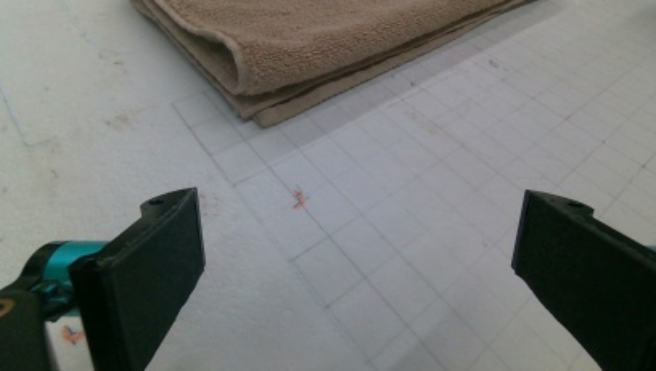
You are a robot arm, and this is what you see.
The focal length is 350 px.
Please determine whether point (x=415, y=37) is closer to the camera than the towel at (x=320, y=42). Write 1 for yes and 0 for no.
Answer: 0
Measure the straight-line distance from the towel at (x=320, y=42) to point (x=459, y=146). (in centimeters) No need to be exact.
Answer: 10cm
What's the camera's distance to point (x=537, y=339)? (in centimeters) No need to be exact.
Answer: 13cm
